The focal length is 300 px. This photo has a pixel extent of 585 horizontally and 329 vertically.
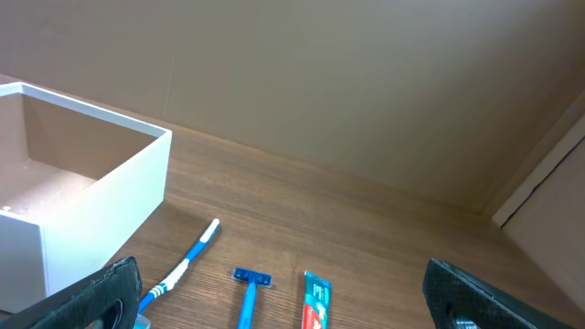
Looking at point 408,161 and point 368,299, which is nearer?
point 368,299

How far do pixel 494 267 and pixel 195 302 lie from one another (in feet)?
1.62

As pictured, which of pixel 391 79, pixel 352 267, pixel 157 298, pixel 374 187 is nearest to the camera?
pixel 157 298

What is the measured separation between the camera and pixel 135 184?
293 millimetres

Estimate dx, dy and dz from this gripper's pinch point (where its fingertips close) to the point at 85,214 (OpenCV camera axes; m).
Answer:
(-0.154, 0.003, 0.127)

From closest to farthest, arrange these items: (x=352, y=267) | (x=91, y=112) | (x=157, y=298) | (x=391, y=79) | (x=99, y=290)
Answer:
(x=99, y=290), (x=157, y=298), (x=91, y=112), (x=352, y=267), (x=391, y=79)

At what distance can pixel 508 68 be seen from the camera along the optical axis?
545 mm

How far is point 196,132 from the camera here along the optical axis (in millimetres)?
607

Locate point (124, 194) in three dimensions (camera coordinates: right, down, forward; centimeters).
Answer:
(-15.4, 2.9, 27.5)

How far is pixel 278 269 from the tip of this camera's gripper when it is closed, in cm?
26.9

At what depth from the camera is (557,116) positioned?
0.58 meters

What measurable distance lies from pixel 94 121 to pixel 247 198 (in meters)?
0.22

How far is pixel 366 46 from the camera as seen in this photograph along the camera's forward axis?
1.751ft

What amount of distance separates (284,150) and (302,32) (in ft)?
0.76

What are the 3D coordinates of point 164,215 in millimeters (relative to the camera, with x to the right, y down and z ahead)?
(-155, 64, 369)

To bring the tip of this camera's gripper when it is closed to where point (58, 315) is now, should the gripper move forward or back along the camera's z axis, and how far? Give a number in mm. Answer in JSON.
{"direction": "back", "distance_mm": 35}

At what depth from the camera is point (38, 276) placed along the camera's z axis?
0.20 metres

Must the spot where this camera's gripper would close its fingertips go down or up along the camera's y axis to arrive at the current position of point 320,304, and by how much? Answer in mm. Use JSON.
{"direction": "down", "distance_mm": 111}

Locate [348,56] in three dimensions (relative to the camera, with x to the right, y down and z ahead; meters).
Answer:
(0.108, -0.197, 0.542)

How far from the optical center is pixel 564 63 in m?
0.54

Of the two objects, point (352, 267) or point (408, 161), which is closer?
point (352, 267)

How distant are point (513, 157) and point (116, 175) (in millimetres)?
727

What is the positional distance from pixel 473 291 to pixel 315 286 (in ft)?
0.90

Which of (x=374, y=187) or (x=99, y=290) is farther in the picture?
(x=374, y=187)

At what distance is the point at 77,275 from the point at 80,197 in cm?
7.5

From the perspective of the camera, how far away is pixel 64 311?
0.06 meters

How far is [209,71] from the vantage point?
22.11 inches
